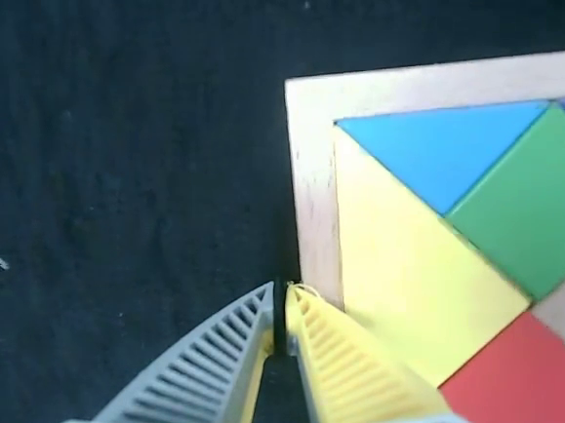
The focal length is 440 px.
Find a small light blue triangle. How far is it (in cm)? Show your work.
Pixel: (439, 150)
Edges: (442, 110), (451, 207)
Apparent size = √((451 - 442)² + (207 - 110)²) = 97 px
Real size ≈ 2.4 cm
Distance from the camera = focal length × real size / apparent size = 440 × 2.4 / 97 = 10.9 cm
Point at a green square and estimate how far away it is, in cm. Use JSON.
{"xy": [547, 205], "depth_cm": 11.1}
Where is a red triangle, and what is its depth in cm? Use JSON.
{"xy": [534, 400], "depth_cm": 12.7}
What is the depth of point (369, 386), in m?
0.091
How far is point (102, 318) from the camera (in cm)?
12.9
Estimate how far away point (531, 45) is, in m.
0.105
